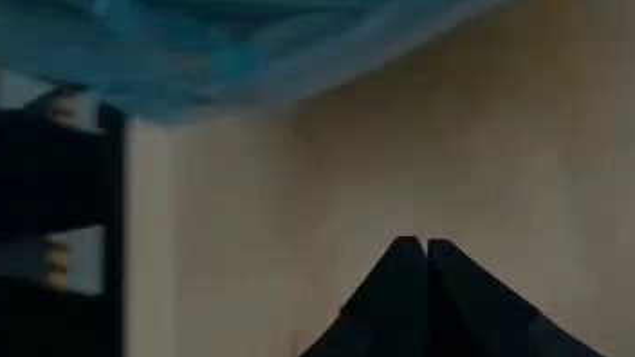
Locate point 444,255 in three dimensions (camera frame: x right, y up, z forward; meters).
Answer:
(0.021, -0.013, 0.095)

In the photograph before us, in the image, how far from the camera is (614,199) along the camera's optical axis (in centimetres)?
21.0

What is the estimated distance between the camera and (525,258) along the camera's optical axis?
0.224m

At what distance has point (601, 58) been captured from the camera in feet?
0.732

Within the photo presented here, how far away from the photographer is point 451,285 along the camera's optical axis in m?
0.082

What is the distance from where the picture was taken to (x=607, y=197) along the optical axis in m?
0.212

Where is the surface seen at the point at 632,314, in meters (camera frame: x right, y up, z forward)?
(0.110, -0.048, 0.197)

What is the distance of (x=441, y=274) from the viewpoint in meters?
0.086

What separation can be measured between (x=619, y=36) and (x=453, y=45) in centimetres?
7.5

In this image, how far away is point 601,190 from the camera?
0.700 feet

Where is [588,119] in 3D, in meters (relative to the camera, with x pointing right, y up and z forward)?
(0.107, 0.023, 0.221)

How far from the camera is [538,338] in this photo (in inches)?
2.60

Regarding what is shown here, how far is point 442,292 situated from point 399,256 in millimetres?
15

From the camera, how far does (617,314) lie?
20.0 cm
